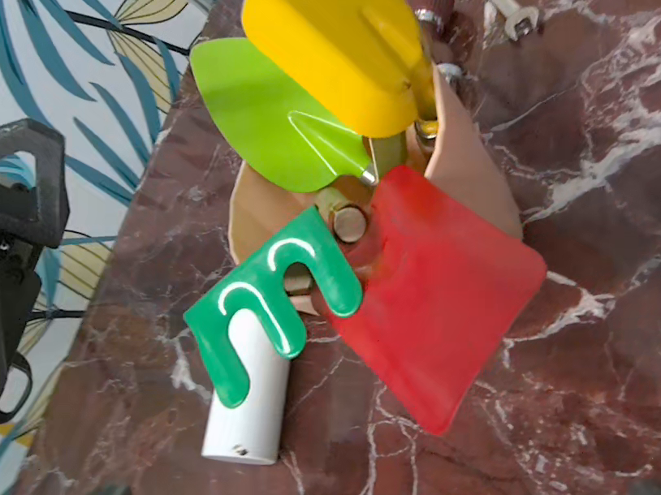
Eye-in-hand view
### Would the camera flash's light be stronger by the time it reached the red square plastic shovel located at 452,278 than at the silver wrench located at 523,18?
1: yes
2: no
1

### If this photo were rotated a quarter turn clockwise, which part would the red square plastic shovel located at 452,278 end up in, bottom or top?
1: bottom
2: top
1

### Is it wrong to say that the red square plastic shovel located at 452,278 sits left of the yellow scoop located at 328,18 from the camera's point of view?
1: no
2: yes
2

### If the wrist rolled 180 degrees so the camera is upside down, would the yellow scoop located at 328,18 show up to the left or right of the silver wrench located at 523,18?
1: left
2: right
2

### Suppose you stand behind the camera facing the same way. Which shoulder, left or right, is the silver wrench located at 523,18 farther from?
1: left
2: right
1

